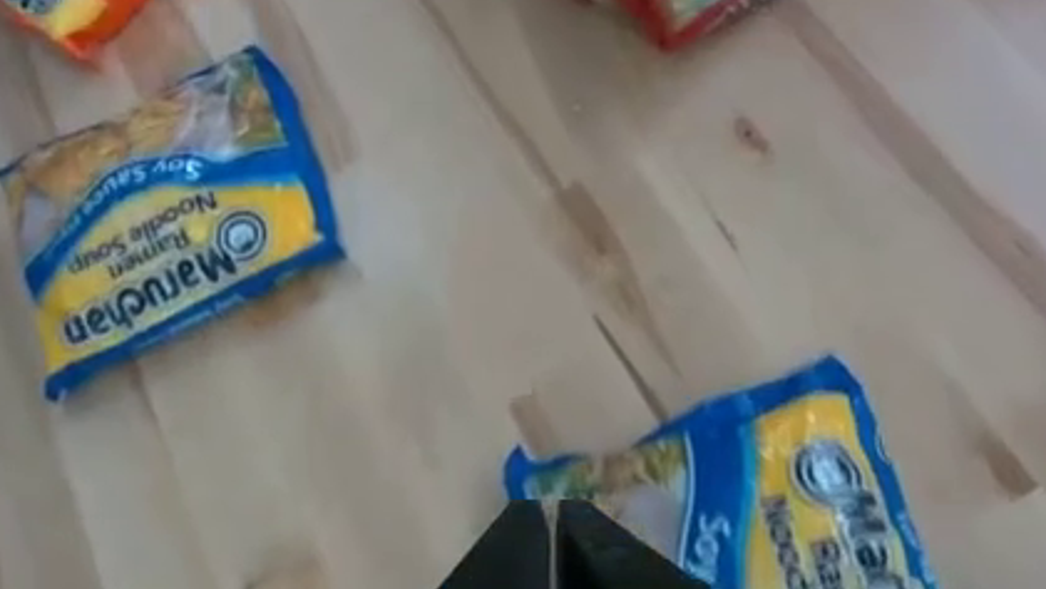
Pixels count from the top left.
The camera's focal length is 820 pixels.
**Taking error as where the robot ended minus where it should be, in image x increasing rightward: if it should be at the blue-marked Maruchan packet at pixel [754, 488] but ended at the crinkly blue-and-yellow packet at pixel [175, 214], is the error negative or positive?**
negative

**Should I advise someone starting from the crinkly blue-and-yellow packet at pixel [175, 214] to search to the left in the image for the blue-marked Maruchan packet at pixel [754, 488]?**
no

